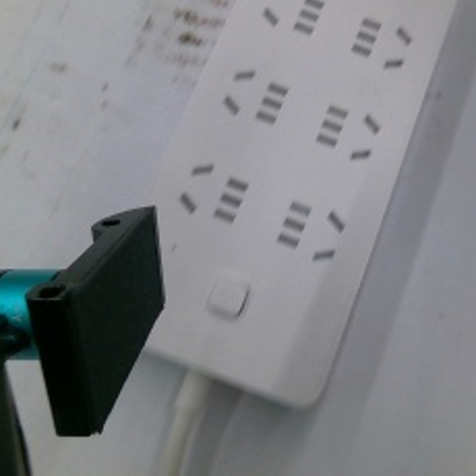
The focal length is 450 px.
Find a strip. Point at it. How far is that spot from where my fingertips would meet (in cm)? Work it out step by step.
Where the fingertips would meet: at (326, 257), depth ≈ 11.4 cm
Strip: at (294, 187), depth ≈ 17.0 cm
Ahead = object depth − fingertip depth = 17.0 − 11.4 = 5.6 cm
Right of the fingertips ≈ -0.7 cm
Down from the fingertips ≈ -2.3 cm
Distance = √(ahead² + right² + down²) = √(5.6² + (-0.7)² + (-2.3)²) = 6.1 cm
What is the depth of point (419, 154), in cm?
20.6
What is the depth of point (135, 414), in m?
0.179
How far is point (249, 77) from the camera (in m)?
0.177
